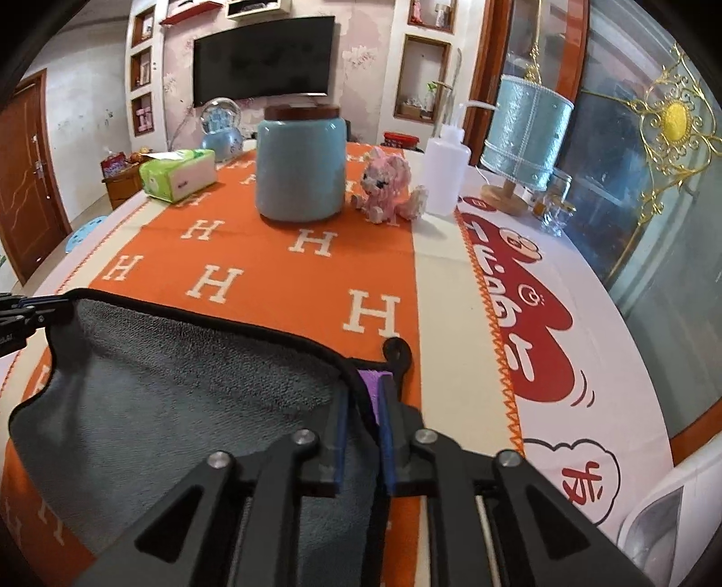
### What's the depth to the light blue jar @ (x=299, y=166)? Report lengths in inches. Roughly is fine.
10 in

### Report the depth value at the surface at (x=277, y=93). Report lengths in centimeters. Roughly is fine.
140 cm

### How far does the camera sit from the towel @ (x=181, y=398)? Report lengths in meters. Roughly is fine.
0.15 m

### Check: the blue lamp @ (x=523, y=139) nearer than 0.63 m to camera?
Yes

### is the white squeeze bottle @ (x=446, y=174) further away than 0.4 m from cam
No

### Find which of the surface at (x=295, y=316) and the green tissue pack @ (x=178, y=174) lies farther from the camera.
The green tissue pack @ (x=178, y=174)

